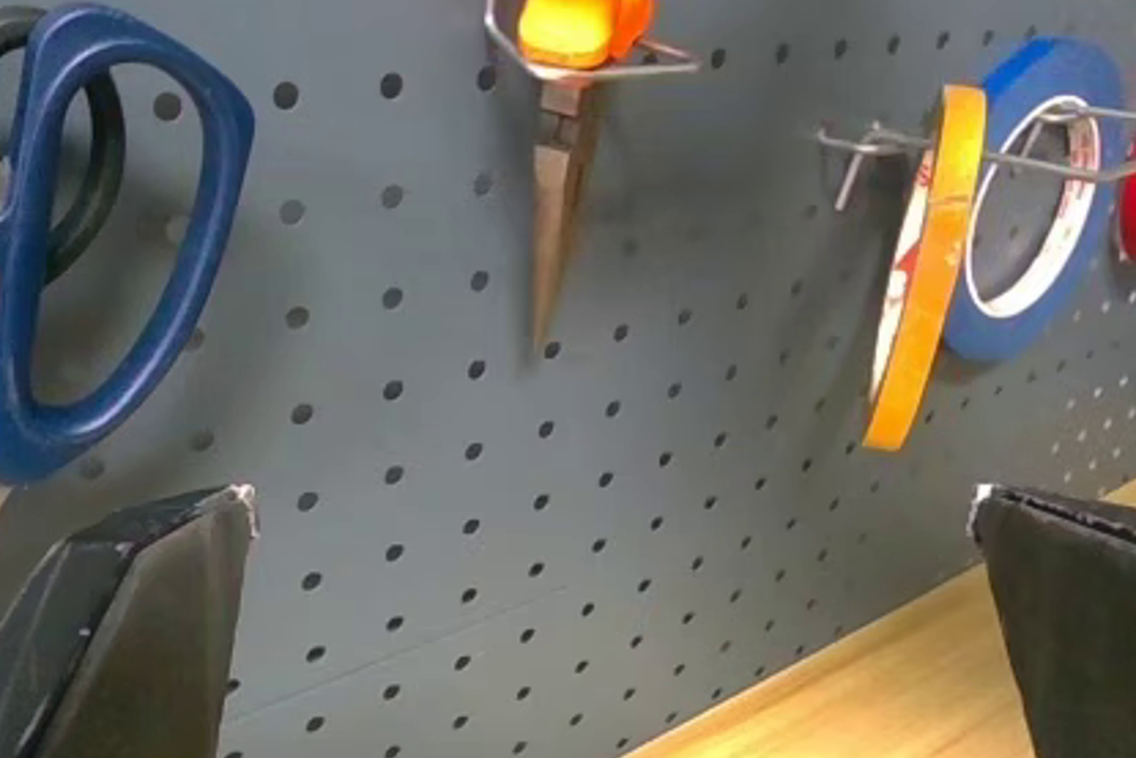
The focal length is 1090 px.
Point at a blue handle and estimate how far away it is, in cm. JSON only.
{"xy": [26, 439], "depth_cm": 17.3}
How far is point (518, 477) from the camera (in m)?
0.304
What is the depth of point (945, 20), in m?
0.324
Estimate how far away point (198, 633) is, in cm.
9.1
